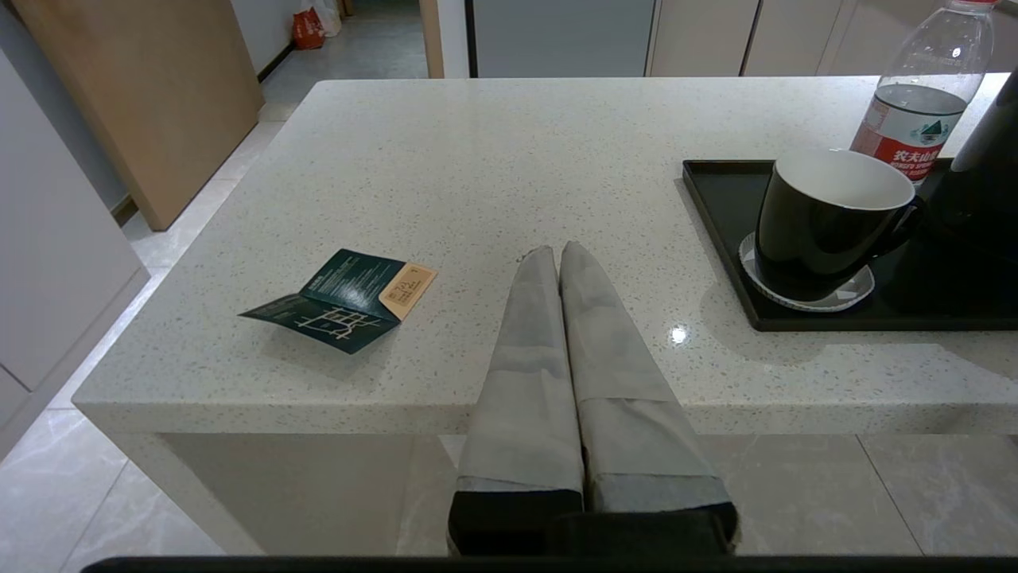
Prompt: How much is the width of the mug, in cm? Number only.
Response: 10.3

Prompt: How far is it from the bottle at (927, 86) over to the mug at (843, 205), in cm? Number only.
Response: 12.4

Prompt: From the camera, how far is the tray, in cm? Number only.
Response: 43.0

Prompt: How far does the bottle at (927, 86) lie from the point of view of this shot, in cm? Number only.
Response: 39.6

